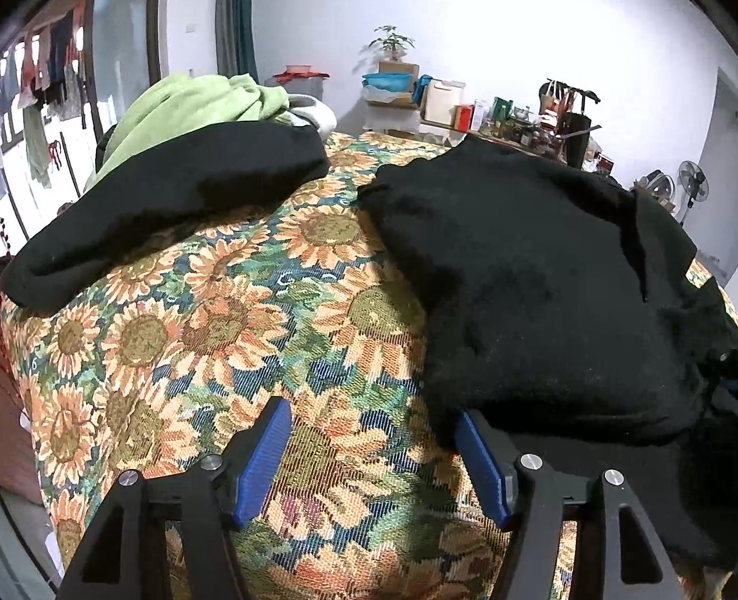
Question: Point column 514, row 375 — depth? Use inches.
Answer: approx. 3.6 in

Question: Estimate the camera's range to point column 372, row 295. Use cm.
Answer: approx. 16.2 cm

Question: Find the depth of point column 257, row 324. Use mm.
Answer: approx. 145 mm

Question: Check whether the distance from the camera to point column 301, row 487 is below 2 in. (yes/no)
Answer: no

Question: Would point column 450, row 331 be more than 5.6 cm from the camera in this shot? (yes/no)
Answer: yes

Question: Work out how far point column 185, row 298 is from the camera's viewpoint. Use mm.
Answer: approx. 189 mm

